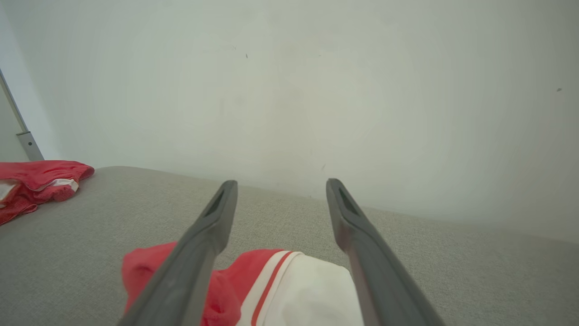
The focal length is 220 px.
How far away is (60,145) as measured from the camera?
0.900 meters

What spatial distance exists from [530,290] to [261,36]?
0.585m

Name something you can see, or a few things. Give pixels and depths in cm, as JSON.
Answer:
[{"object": "pale wall", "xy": [316, 90], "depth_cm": 46.3}]

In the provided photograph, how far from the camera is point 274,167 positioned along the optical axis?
1.887ft

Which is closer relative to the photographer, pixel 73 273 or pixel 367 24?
pixel 73 273

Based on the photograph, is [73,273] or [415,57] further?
[415,57]

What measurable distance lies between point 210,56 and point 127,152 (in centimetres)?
48.7

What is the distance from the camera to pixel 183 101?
0.599m

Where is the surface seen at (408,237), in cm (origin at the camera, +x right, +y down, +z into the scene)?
(16.1, 8.0, 30.8)

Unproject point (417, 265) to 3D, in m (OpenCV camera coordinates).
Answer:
(0.147, 0.100, 0.259)

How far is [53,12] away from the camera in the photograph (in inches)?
25.61

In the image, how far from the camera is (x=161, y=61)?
1.889ft

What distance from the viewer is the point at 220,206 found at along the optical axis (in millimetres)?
91

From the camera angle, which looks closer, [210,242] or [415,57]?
[210,242]

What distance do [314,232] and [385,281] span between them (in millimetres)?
240

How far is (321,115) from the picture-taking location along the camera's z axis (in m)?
0.480

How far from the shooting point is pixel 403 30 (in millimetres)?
373

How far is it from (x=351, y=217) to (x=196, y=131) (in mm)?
632
